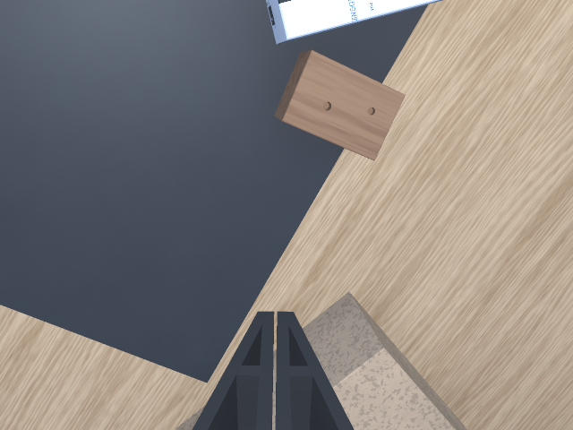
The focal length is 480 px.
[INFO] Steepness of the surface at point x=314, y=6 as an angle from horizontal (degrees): 0
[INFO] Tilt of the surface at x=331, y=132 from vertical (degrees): 90
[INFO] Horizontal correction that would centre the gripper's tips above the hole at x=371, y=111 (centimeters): 9.5
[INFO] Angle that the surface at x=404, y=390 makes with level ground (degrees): 0
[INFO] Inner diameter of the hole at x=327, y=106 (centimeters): 0.5
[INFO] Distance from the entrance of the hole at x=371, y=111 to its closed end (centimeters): 0.4
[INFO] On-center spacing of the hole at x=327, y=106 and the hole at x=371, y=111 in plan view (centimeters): 2.9
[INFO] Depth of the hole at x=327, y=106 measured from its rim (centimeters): 0.7
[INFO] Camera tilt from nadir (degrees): 19
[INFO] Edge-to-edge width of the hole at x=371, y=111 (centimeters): 0.5
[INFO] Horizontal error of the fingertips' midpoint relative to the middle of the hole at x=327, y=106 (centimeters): 7.2
